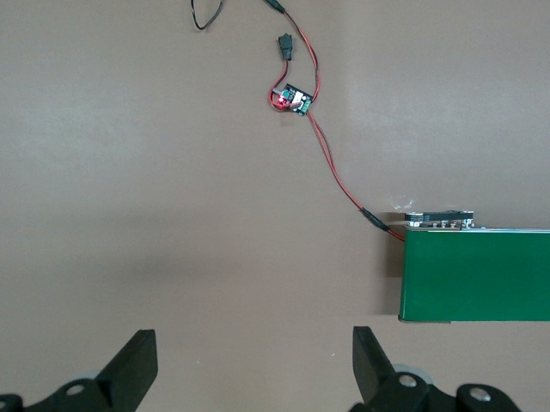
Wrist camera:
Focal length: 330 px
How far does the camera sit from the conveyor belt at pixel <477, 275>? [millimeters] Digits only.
524

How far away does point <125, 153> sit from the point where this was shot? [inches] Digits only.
22.0

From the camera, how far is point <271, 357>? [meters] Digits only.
0.615

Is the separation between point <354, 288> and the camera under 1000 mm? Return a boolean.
true

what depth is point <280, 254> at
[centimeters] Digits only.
58.8

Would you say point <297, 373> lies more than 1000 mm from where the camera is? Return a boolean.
false

